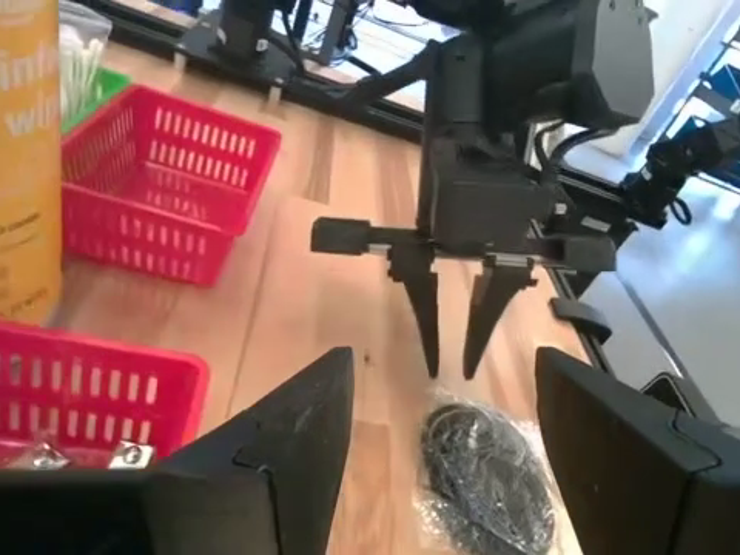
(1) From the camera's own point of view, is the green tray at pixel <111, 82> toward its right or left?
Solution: Left
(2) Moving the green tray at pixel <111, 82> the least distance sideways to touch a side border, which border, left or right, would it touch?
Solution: Left
